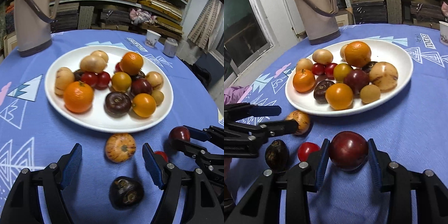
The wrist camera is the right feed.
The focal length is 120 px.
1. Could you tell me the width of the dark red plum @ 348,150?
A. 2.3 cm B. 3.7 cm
B
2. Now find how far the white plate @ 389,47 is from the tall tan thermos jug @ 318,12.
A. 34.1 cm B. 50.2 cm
A
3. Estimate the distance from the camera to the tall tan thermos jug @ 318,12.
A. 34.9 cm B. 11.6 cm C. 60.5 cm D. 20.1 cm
A
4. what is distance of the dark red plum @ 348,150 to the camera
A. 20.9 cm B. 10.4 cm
B
